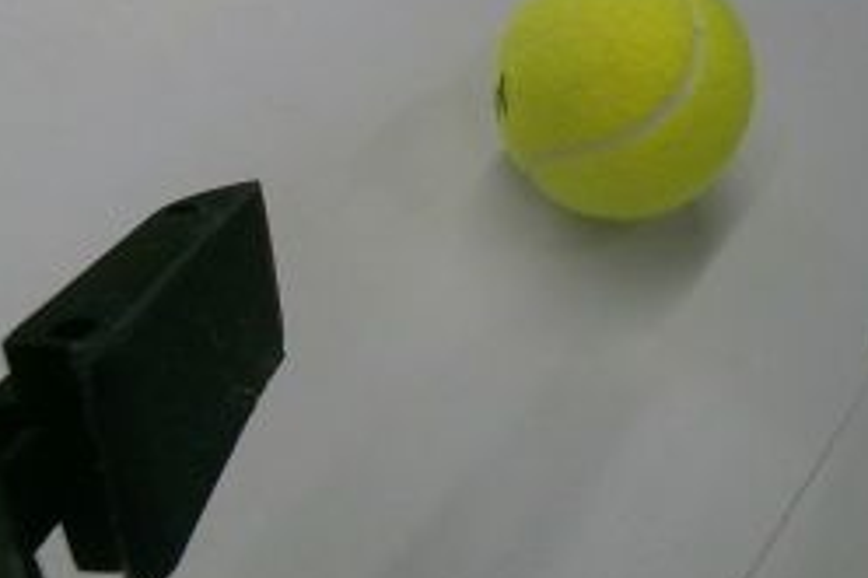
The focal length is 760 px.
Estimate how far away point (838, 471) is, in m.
0.18
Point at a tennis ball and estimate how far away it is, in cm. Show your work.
Location: (624, 96)
Edges: (495, 85), (750, 85)
Apparent size = 750 - 495 = 255 px
True size ≈ 6.1 cm
Depth = focal length × true size / apparent size = 760 × 6.1 / 255 = 18.2 cm
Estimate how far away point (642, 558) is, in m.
0.17
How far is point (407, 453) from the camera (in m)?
0.17
